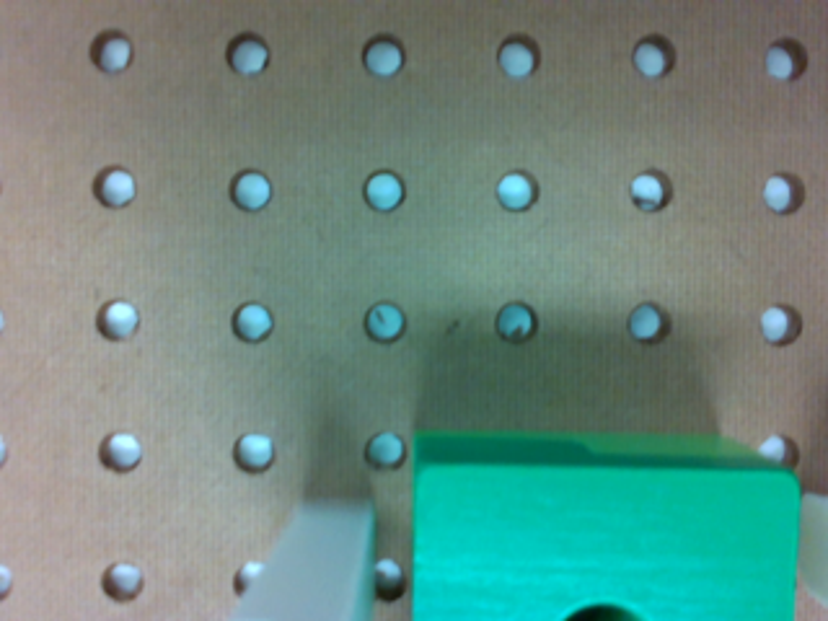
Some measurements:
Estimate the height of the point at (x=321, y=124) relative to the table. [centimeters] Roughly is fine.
0
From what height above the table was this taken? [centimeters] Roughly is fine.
15
